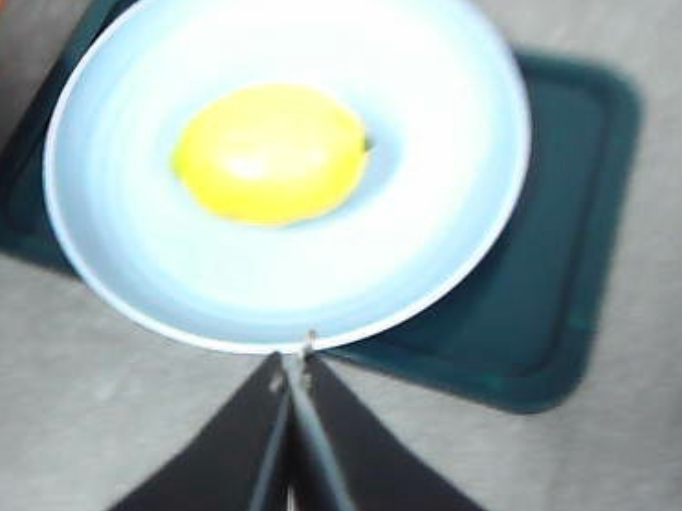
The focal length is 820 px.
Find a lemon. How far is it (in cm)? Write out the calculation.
Pixel: (274, 152)
Edge pixels: (173, 153), (365, 153)
Size in the image = 365 − 173 = 192 px
True size ≈ 7.5 cm
Distance from the camera = focal length × true size / size in the image = 820 × 7.5 / 192 = 32.0 cm
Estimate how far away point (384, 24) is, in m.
0.379
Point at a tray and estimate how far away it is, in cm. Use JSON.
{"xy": [503, 343], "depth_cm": 31.6}
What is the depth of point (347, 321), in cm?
30.9
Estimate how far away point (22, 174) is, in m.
0.378
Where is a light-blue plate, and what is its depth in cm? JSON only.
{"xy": [352, 22], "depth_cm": 38.5}
